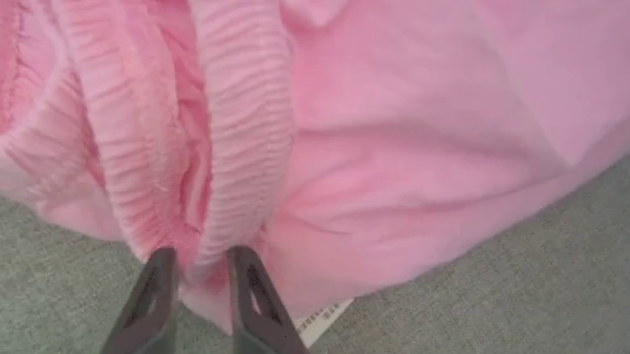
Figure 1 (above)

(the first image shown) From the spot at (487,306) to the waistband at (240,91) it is 11.4 centimetres.
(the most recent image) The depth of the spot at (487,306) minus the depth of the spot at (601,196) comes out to -4.2 centimetres.
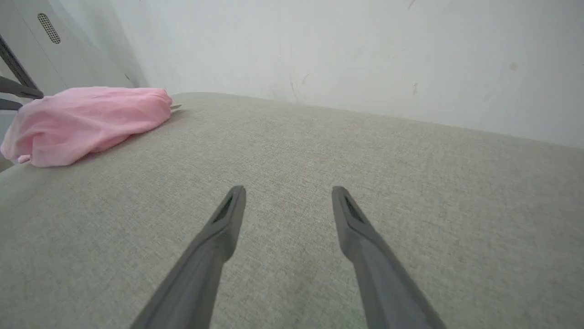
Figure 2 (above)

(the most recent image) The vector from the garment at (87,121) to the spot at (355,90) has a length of 42.6 centimetres.
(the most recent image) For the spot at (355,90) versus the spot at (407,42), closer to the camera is the spot at (407,42).
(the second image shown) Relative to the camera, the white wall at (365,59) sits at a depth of 40.3 centimetres.
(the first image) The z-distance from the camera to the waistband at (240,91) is 8.8 centimetres.
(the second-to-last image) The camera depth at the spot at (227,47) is 8.5 centimetres.
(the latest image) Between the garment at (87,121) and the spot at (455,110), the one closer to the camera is the garment at (87,121).
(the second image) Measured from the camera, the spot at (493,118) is 34.3 centimetres away.
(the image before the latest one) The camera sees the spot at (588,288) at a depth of 17.8 centimetres.
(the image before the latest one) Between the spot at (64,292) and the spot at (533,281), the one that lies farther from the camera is the spot at (533,281).
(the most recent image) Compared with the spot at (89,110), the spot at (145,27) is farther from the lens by 43.6 centimetres.
